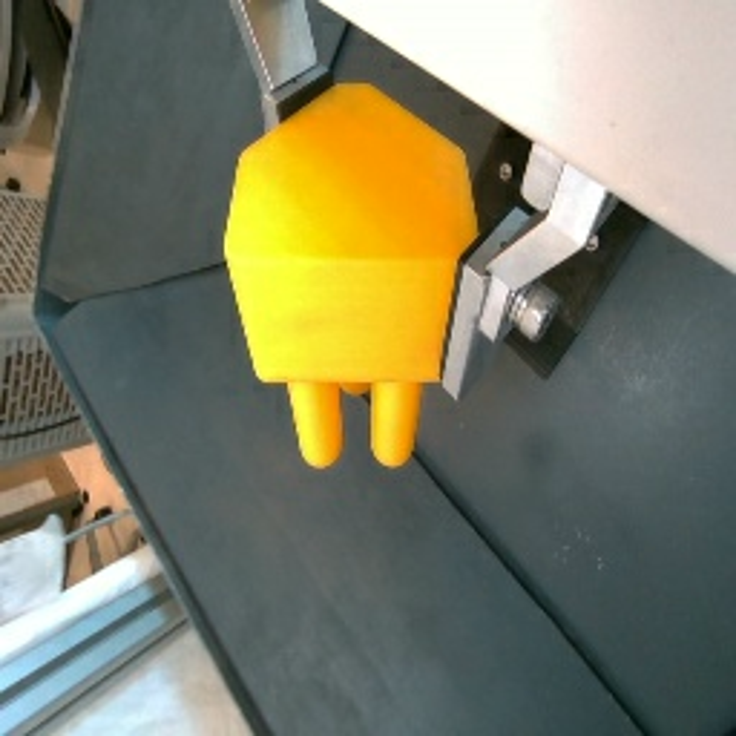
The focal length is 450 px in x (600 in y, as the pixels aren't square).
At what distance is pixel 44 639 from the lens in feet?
1.176

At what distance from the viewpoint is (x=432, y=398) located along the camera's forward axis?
15.98 inches

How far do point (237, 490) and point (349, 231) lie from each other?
0.330 metres

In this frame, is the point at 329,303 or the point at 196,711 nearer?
the point at 329,303

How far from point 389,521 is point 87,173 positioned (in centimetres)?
39.1

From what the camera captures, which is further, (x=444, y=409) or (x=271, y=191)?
(x=444, y=409)

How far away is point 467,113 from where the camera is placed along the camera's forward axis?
1.213 feet

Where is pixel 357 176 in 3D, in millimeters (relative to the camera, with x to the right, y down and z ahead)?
(0, -39, 123)

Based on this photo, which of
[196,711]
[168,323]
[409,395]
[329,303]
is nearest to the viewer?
[329,303]

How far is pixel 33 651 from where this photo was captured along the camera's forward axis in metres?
0.348

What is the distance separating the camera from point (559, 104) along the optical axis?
67mm

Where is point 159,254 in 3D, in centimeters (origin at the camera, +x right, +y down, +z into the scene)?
(-21.7, -9.2, 48.3)

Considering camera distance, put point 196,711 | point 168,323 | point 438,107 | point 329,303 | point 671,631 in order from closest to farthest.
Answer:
point 329,303 → point 671,631 → point 438,107 → point 196,711 → point 168,323

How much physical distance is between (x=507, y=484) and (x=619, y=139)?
1.115 feet

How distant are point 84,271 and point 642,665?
58.6 cm

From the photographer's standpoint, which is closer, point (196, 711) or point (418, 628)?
point (418, 628)

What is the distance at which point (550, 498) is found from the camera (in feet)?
1.181

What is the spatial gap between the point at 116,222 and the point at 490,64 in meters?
0.488

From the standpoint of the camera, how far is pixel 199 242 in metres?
0.482

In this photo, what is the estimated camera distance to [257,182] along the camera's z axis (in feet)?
0.404

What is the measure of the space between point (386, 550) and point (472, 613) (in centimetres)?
7.9

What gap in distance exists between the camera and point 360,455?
1.356 feet

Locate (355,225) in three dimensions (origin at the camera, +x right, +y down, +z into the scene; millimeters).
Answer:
(-1, -27, 115)
